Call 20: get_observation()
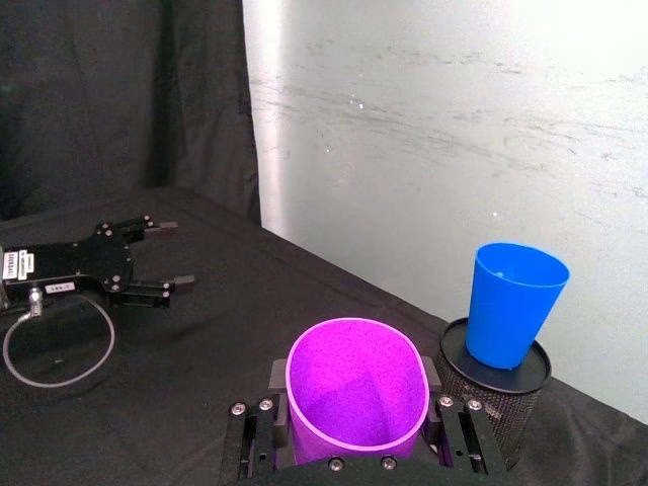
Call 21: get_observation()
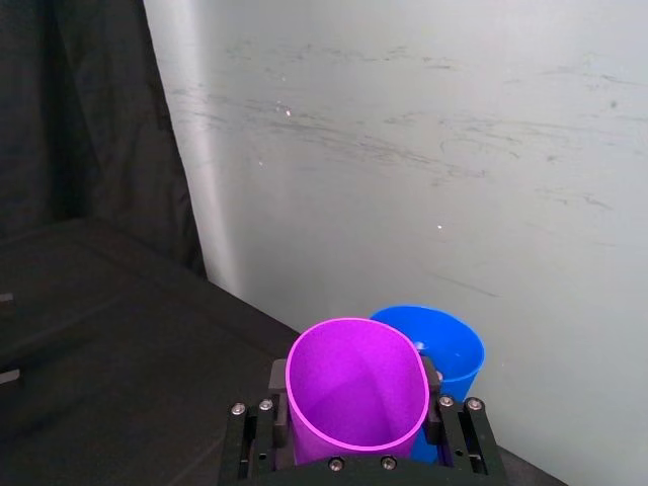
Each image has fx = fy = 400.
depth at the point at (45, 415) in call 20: 352 millimeters
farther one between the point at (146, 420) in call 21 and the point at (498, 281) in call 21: the point at (498, 281) in call 21
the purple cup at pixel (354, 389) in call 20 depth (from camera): 170 millimeters
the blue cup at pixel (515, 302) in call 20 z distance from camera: 266 millimeters
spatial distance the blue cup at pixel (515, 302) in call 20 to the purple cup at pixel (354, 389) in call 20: 152 millimeters
